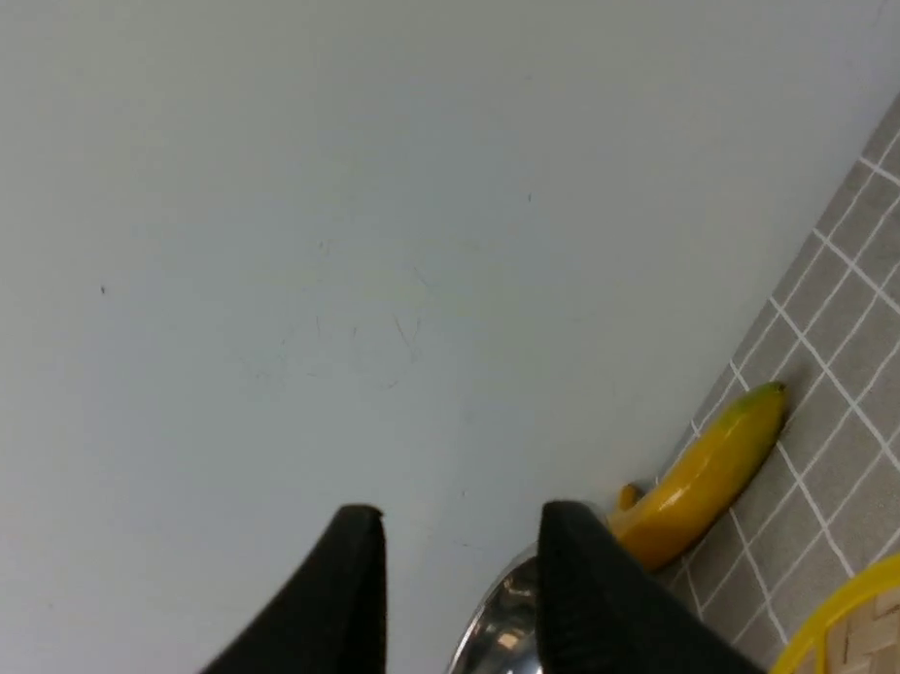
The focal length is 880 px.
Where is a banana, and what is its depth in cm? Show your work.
Pixel: (696, 489)
Edge pixels: (688, 448), (732, 502)
Apparent size = √((732 − 688)² + (502 − 448)²) = 70 px
Real size ≈ 3.8 cm
Distance from the camera = focal length × real size / apparent size = 880 × 3.8 / 70 = 47.8 cm
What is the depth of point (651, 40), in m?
0.520
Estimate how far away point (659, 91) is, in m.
0.532
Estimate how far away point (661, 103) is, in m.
0.535
